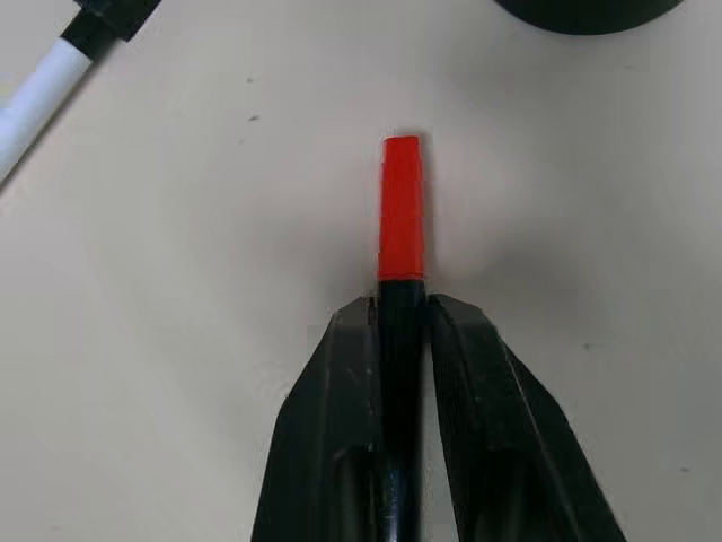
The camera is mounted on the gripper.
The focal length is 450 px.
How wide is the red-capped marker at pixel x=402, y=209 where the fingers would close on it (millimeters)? 10 mm
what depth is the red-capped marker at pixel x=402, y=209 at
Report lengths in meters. 0.103 m
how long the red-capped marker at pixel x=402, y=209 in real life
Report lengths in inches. 1.4 in
